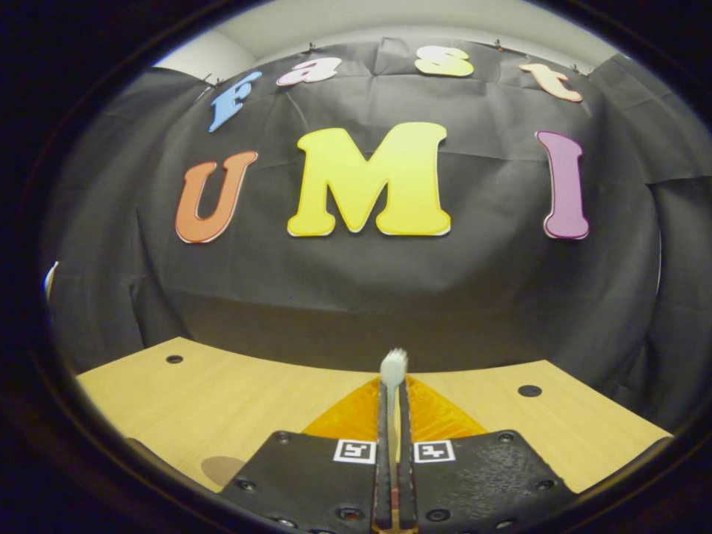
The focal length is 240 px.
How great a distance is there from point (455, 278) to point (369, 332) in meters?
0.227

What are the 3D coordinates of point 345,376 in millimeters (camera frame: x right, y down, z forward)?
(-34, 284, 497)

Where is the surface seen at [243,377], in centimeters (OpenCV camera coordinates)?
(-26.5, 27.2, 43.7)

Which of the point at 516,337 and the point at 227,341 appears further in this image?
the point at 227,341

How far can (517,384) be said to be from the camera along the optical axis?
372 mm

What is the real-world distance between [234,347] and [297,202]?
44.6cm

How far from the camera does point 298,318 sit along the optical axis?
0.521 metres

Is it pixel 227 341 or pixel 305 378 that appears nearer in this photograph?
pixel 305 378

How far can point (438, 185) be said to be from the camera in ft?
1.513

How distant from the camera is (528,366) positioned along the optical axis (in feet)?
1.453

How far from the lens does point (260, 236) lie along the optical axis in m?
0.539

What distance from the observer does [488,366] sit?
47.3cm

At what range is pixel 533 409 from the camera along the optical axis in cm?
26.7

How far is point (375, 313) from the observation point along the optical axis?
0.497 m

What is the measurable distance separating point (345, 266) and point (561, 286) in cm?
50.7

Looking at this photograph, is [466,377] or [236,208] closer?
[466,377]

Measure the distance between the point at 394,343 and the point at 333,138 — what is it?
22.93 inches

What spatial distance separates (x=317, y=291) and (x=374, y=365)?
236mm

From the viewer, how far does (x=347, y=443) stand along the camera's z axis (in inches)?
2.54

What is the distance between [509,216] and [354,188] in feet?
1.146

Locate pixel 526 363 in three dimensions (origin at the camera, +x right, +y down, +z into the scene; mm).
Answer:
(434, 289, 454)
